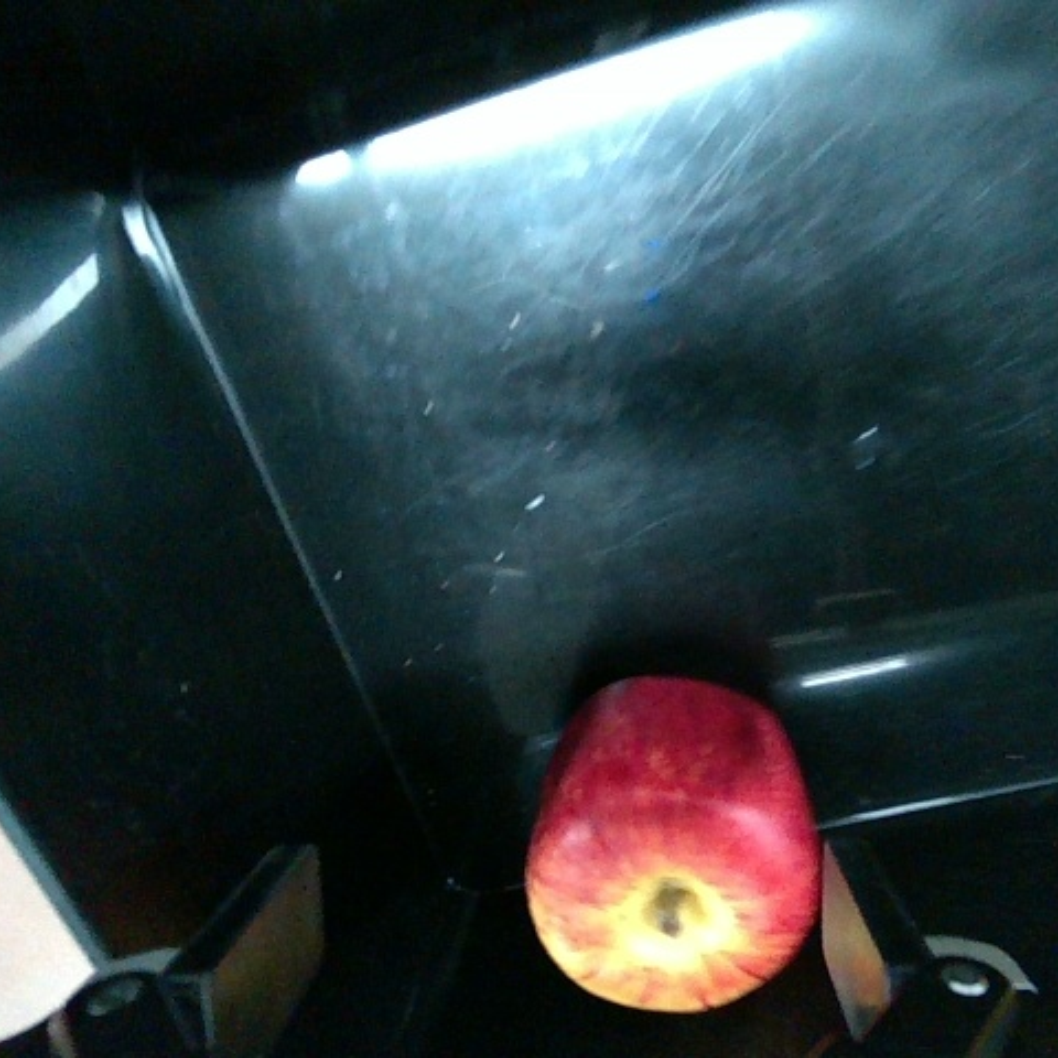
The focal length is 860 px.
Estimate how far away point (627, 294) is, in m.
0.197
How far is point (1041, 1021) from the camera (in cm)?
10.2
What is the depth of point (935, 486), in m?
0.211
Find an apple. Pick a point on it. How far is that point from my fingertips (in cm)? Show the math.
Where the fingertips would meet: at (577, 861), depth ≈ 16.4 cm
Apple: at (673, 845), depth ≈ 17.7 cm
Forward = object depth − fingertip depth = 17.7 − 16.4 = 1.3 cm
Right of the fingertips ≈ 1.9 cm
Down from the fingertips ≈ 0.1 cm
Total distance = √(forward² + right² + down²) = √(1.3² + 1.9² + 0.1²) = 2.3 cm
